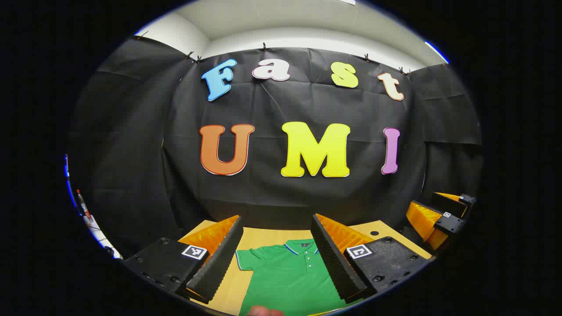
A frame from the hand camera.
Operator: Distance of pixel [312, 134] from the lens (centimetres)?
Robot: The distance between the lens and pixel [312, 134] is 64.8 cm.
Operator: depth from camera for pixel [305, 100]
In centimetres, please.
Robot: Measured from the camera, pixel [305, 100] is 65.9 cm away.
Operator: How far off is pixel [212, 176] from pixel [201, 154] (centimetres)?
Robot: From pixel [201, 154] to pixel [212, 176] it is 14.2 cm.
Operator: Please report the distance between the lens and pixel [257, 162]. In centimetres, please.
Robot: Measured from the camera, pixel [257, 162] is 65.8 cm away.
